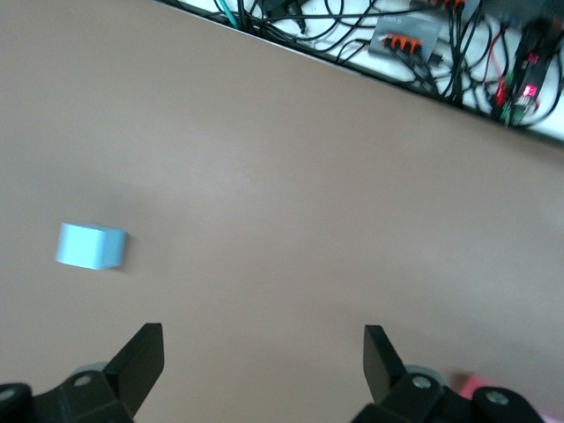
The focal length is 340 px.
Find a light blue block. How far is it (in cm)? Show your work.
Location: (91, 246)
Edge pixels: (89, 268), (95, 226)
Size in the image = sqrt((95 - 89)**2 + (268 - 226)**2) = 42 px
Physical size ~ 6.3 cm
Depth = focal length * physical size / size in the image = 340 * 6.3 / 42 = 51.0 cm
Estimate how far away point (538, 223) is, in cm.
51.8
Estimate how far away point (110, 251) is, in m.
0.532
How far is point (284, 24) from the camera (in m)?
0.559
